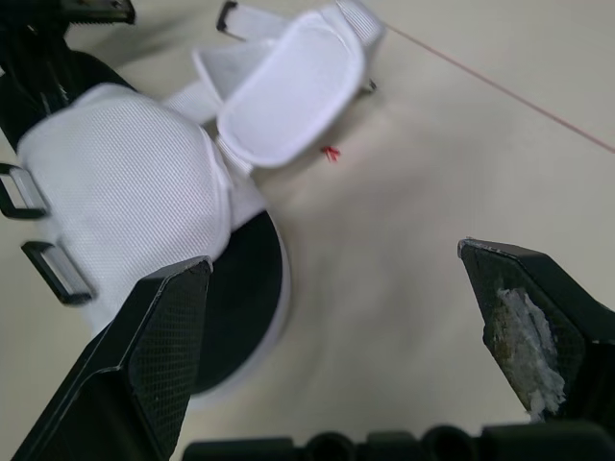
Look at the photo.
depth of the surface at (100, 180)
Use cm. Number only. 16.2
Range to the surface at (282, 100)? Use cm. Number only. 18.2
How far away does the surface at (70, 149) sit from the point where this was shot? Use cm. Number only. 16.6
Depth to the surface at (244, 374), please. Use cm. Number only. 17.5
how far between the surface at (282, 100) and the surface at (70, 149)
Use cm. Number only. 9.9
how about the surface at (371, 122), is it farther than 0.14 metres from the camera yep
